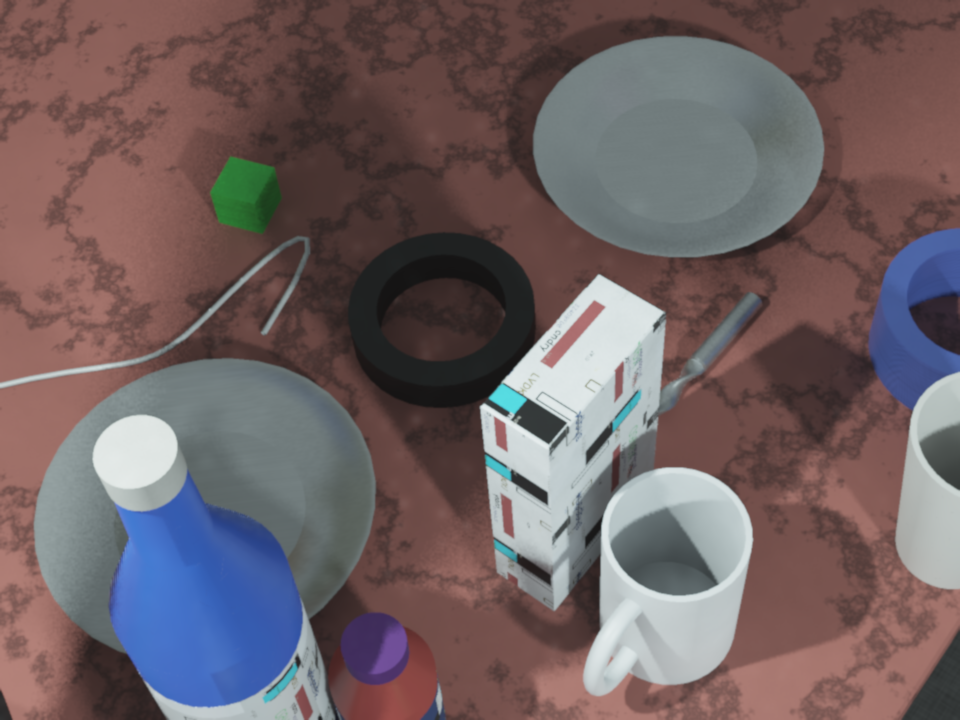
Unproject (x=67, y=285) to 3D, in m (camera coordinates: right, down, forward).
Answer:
(-0.255, -0.046, 0.988)

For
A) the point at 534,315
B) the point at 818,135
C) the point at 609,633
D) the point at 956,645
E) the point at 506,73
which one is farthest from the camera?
the point at 956,645

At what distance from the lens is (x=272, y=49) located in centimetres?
108.9

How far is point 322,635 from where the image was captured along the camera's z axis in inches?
33.55

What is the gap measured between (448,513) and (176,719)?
23.1cm

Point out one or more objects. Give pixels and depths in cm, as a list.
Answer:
- plate (678, 146): 101.8 cm

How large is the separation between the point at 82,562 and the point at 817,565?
39.7cm

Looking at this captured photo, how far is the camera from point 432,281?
0.975m

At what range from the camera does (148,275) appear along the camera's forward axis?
98.9cm

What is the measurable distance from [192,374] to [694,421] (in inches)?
11.44

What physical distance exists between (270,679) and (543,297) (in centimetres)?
35.9

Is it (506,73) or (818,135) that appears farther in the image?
(506,73)

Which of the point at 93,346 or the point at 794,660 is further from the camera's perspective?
the point at 93,346

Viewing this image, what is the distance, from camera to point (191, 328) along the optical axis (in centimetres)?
96.2

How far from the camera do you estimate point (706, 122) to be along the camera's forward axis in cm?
102.8

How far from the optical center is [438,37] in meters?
1.087

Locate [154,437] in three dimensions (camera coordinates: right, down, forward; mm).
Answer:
(-116, 28, 572)

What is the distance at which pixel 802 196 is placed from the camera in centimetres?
97.0
